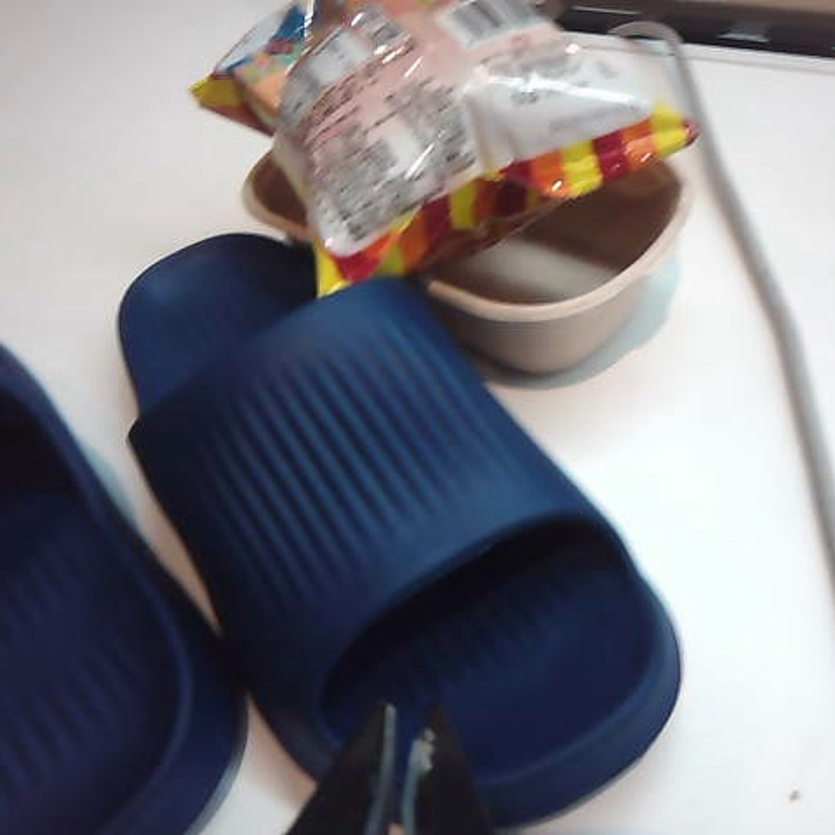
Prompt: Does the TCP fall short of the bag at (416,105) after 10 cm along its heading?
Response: Yes

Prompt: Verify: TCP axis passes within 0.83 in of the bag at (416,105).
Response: No

